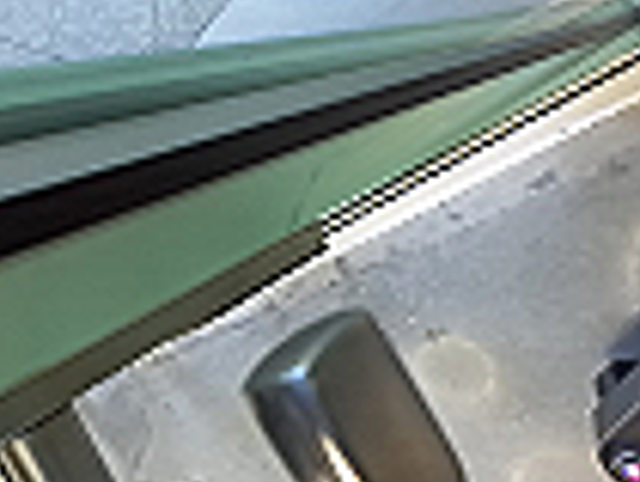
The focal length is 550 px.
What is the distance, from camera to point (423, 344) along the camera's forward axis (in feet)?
4.36

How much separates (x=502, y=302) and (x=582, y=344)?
17.0 centimetres

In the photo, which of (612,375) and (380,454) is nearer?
(380,454)

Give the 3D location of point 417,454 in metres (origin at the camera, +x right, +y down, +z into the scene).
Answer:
(0.028, 0.061, 0.156)

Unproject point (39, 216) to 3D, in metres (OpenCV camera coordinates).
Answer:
(-0.079, -0.007, 0.152)

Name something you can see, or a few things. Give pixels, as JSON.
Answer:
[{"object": "pale metal sill", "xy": [448, 186]}]

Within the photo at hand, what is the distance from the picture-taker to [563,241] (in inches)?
41.87

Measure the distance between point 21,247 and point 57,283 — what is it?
2.0 centimetres

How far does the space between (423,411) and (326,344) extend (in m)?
0.04

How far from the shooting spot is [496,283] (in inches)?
46.01

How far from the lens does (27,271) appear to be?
15.7 cm

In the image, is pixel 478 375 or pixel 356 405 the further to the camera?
pixel 478 375

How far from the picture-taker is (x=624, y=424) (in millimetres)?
887

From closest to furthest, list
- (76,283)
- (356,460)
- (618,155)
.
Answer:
(356,460)
(76,283)
(618,155)

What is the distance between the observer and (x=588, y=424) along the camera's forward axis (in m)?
1.16

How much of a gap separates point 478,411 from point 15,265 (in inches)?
51.37

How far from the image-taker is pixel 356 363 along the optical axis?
0.15 m

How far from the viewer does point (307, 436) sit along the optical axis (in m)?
0.15
